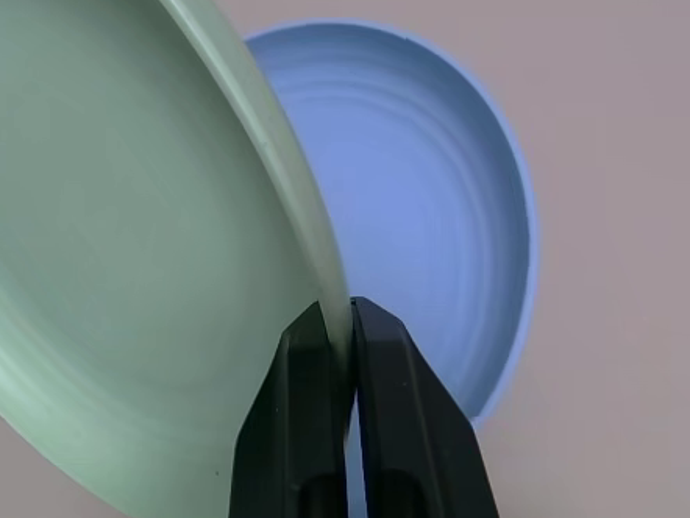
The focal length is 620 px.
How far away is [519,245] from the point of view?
183 millimetres

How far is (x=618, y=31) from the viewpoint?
0.675ft

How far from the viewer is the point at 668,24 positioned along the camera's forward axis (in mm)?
200

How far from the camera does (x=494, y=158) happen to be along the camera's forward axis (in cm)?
19.2

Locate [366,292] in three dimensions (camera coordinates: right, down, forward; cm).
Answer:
(0.7, 1.1, 20.4)

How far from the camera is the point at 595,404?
0.174m

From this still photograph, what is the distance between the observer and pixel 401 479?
8.3 cm

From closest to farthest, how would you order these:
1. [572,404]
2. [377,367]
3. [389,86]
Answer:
[377,367]
[572,404]
[389,86]

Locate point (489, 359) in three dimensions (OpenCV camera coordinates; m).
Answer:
(0.042, 0.029, 0.180)

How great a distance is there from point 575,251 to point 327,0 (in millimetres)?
150

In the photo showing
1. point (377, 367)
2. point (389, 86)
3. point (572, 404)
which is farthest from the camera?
point (389, 86)

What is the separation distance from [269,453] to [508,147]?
0.130m

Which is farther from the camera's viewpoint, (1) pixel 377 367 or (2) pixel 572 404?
(2) pixel 572 404

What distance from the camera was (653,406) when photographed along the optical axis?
168 mm

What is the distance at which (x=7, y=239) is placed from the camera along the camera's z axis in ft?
0.588

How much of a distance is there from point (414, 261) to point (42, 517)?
0.615ft

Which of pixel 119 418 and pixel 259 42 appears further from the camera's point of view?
pixel 259 42

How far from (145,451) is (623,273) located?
0.499 ft

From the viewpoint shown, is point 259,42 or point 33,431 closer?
point 33,431

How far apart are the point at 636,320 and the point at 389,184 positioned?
3.41 inches

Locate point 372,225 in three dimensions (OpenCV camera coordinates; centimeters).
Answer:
(0.9, -1.1, 21.1)

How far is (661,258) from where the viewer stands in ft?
0.588

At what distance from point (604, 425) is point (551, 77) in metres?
0.112
